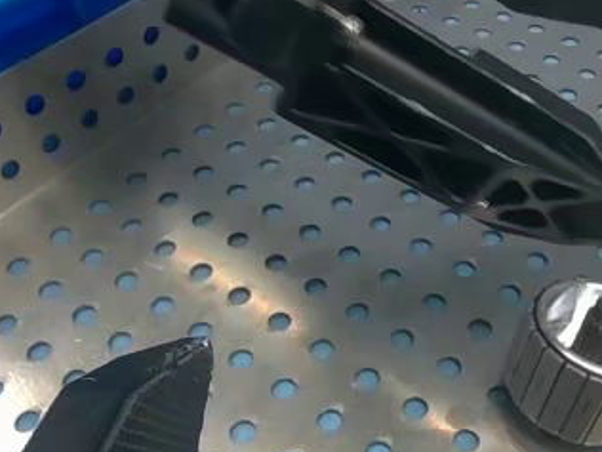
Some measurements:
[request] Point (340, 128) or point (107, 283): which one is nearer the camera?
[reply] Point (340, 128).
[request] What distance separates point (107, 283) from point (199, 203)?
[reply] Approx. 4.2 centimetres.
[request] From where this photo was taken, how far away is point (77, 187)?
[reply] Approx. 26.9 centimetres.
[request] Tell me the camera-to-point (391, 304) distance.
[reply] Approx. 22.6 centimetres.
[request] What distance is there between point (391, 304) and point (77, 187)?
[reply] Approx. 11.8 centimetres.
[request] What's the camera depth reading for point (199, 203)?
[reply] Approx. 26.1 centimetres.
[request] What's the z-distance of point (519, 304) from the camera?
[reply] Approx. 22.3 centimetres.
